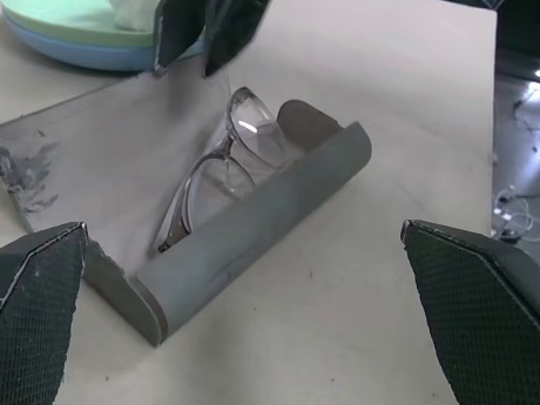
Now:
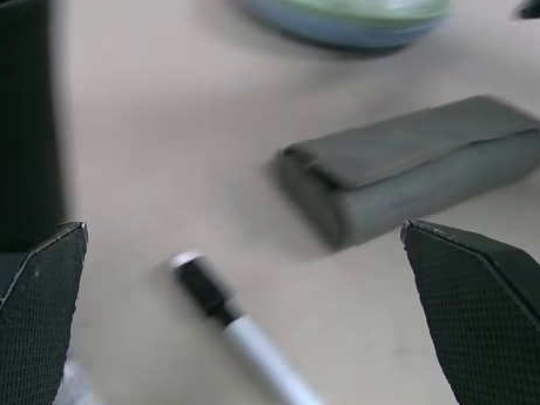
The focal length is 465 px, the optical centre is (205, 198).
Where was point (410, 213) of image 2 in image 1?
[241, 267]
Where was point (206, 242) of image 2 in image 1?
out of view
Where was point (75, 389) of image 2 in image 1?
out of view
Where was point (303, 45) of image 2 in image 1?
[89, 77]
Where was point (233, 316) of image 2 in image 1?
out of view
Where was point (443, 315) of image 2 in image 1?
on the gripper
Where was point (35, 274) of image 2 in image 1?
on the gripper
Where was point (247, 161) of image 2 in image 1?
hidden
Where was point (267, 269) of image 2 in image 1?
out of view
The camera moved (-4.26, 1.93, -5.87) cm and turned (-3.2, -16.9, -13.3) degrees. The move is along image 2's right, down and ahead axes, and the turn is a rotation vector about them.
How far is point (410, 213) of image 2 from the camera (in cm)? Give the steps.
In image 1: (241, 267)
Lens distortion: small
Corrected for the turn = (241, 267) rotated by (3.2, 16.9, 13.3) degrees = (369, 268)
Parallax in y = 268 - 213 = 55 px
Pixels from centre = 268 - 198 = 70 px
Depth = (focal length * move down - pixels from centre * move ahead) / parallax = (465 * 1.93 - 70 * (-5.87)) / 55 = (897.45 - (-410.9)) / 55 = 1308.35 / 55 = 23.8 cm
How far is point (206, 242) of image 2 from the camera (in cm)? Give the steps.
In image 1: out of view, so can't triangulate
Estimated depth ≈ 22.2 cm
